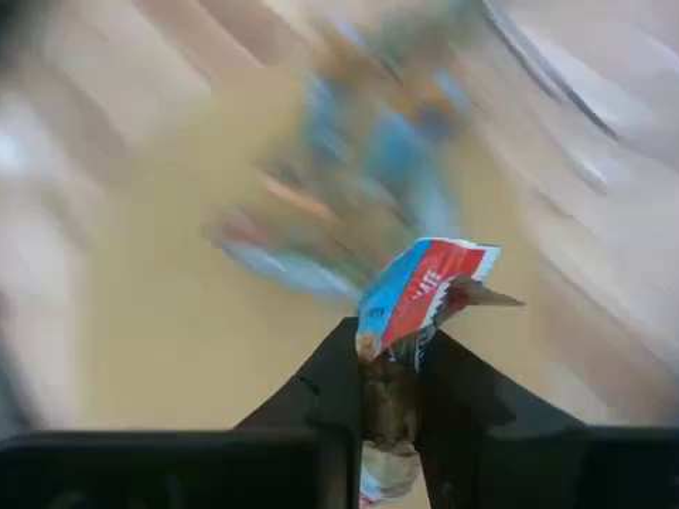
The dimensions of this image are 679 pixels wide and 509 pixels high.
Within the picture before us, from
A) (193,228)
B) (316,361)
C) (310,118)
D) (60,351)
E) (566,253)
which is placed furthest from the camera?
(60,351)

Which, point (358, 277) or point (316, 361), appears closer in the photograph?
point (316, 361)

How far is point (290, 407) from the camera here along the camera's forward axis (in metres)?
0.064

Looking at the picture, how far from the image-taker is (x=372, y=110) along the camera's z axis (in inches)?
12.30

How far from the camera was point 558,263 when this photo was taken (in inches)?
10.14

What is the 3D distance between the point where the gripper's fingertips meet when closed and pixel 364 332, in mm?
27

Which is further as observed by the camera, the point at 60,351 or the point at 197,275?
the point at 60,351

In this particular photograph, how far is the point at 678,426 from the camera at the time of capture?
226mm

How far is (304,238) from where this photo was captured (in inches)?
12.56

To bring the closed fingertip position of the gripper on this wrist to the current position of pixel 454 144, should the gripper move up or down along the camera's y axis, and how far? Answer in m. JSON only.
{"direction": "up", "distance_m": 0.088}

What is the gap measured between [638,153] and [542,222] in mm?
61

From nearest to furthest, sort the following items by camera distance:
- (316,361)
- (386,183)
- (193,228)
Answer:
(316,361), (386,183), (193,228)

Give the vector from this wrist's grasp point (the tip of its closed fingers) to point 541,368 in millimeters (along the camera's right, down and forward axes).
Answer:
(102, 44, 145)

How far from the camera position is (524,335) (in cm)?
25.9

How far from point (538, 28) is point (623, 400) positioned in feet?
0.719

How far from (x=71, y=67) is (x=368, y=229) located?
359 mm

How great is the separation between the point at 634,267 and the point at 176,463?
26.9 cm

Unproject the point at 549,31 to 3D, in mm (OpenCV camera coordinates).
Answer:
(126, -134, 276)

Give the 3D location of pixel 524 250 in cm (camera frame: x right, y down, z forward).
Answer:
(10.6, -0.2, 26.5)

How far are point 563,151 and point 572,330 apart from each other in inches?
4.00

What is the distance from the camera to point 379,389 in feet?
0.265

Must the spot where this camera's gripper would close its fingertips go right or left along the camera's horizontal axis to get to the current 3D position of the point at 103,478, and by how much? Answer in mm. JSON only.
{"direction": "left", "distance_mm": 29}

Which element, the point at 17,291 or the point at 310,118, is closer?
the point at 310,118

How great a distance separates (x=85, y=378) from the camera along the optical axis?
38.4cm

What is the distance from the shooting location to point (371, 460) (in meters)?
0.085

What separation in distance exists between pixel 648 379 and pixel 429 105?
20.1 cm

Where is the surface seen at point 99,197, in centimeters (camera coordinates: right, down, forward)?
(-21.3, -5.1, 40.6)
